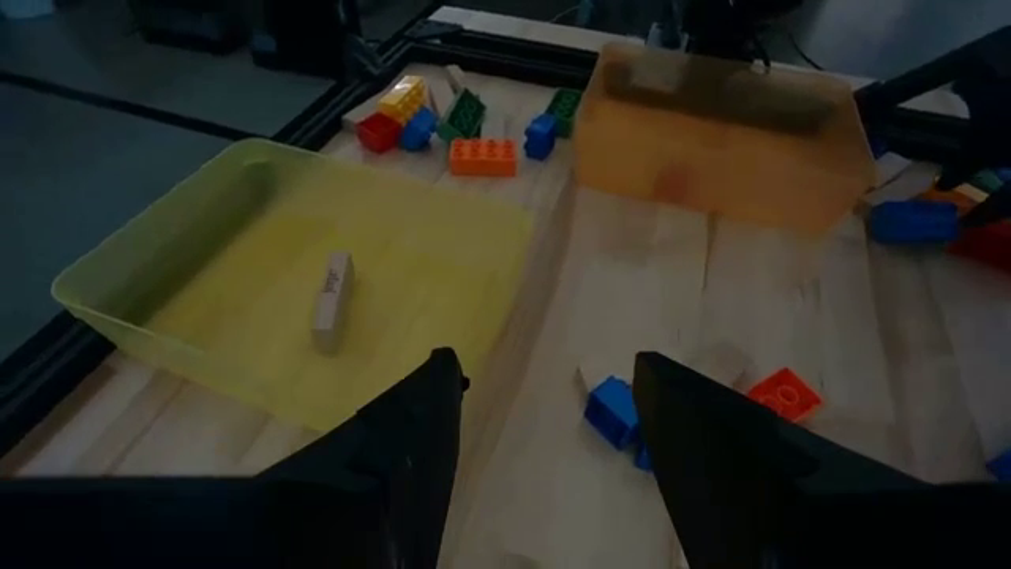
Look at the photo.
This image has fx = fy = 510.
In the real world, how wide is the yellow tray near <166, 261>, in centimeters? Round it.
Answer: My estimate is 27 cm.
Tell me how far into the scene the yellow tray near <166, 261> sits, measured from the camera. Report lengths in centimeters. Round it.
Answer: The yellow tray near <166, 261> sits about 37 cm away.
